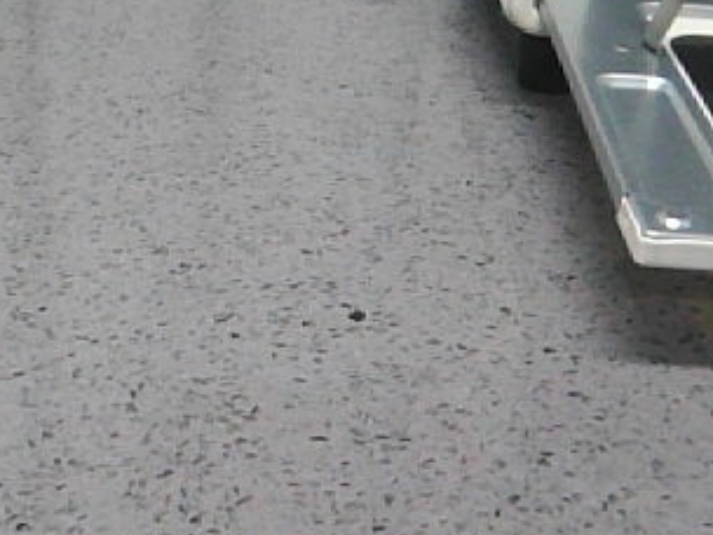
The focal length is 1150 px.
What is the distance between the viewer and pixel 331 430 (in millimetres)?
233

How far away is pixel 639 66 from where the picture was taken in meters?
0.316

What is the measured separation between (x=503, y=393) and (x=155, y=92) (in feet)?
0.606

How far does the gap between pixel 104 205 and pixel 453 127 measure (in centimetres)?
12.0

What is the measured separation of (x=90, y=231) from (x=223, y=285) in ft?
0.141

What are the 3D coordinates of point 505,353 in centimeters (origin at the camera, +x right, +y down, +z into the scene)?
(3.4, 1.9, 26.1)

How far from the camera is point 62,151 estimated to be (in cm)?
33.7

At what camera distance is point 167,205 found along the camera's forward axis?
1.025ft

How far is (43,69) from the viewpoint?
1.285ft

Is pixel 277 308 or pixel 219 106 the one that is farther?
pixel 219 106

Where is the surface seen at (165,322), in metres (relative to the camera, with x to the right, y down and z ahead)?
(-0.044, 0.013, 0.262)

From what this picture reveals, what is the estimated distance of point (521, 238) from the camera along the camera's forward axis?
0.310 metres

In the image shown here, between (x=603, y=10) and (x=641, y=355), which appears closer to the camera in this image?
(x=641, y=355)

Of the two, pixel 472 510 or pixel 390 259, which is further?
pixel 390 259

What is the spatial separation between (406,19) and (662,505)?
28.3cm

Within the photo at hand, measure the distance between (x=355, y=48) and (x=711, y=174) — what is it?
19.2 centimetres

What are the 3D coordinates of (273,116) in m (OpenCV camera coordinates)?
(-0.027, -0.048, 0.370)

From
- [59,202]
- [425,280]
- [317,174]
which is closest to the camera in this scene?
[425,280]

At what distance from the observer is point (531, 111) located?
1.274 ft

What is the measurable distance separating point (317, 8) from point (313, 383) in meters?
0.259

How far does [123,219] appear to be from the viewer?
0.993ft

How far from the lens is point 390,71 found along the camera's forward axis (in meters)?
0.412

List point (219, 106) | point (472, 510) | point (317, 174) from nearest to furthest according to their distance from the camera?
1. point (472, 510)
2. point (317, 174)
3. point (219, 106)
